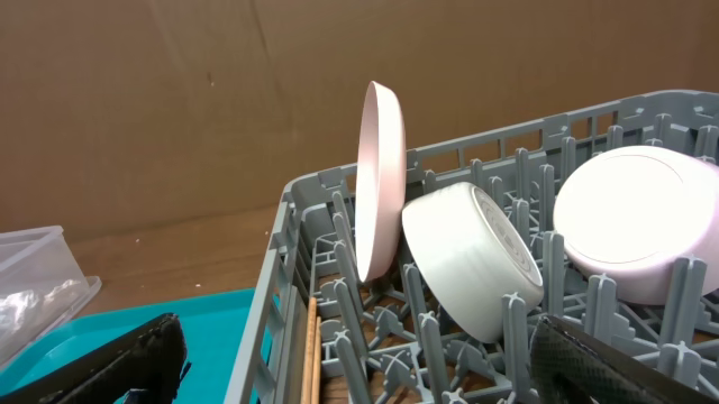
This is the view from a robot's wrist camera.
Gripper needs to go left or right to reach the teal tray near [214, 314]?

Left

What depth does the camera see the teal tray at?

Approximately 16.2 inches

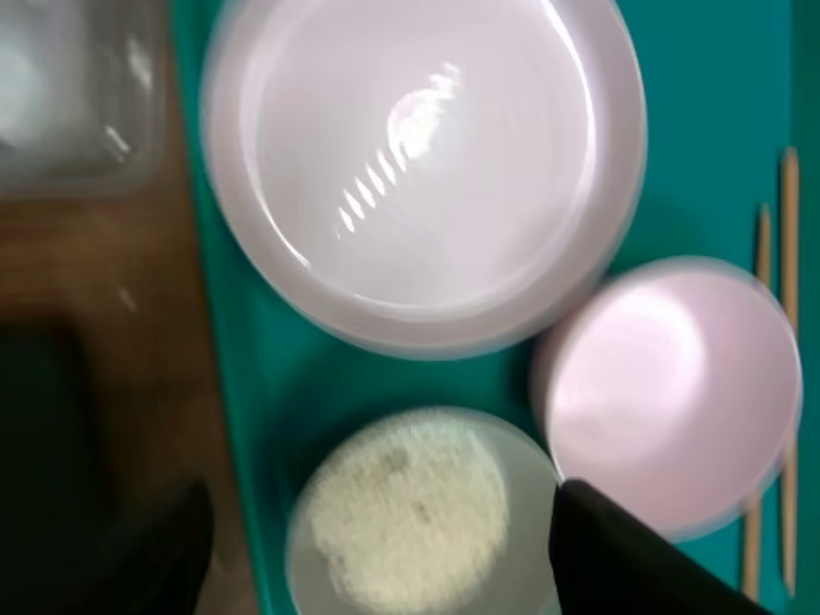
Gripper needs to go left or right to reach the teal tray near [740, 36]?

Right

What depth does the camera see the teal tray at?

Approximately 10.9 inches

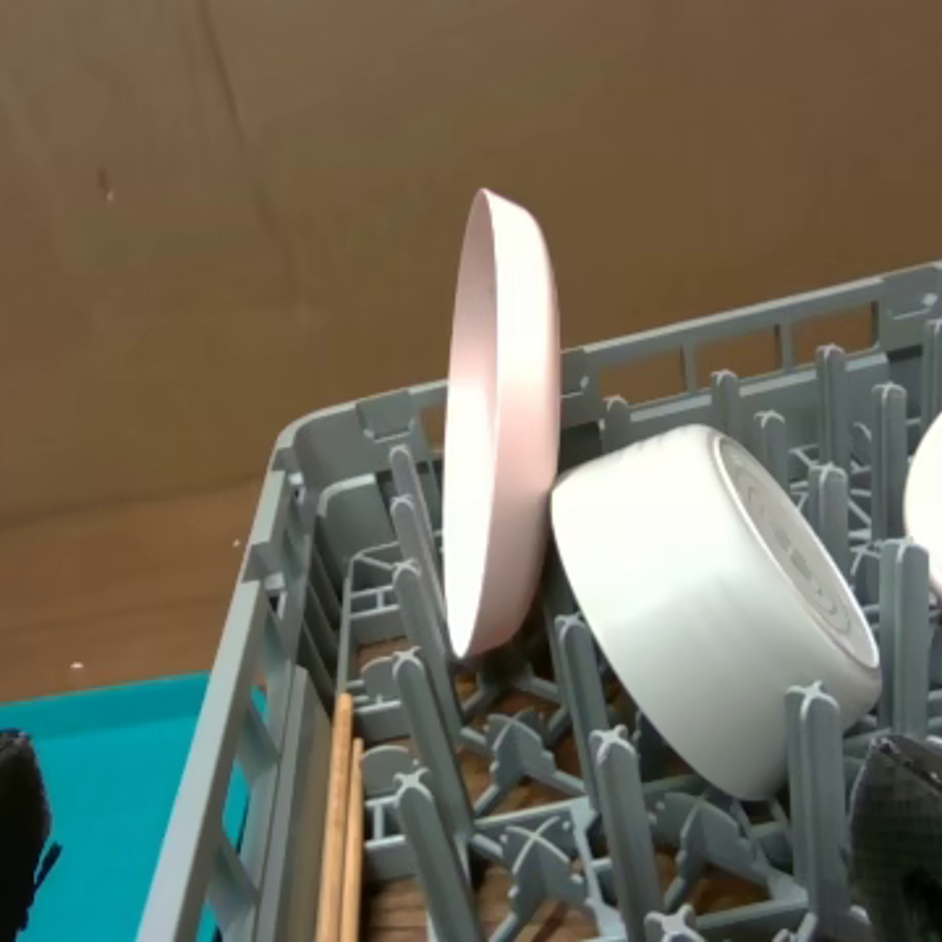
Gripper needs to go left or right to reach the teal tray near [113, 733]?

Left

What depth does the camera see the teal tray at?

Approximately 16.2 inches

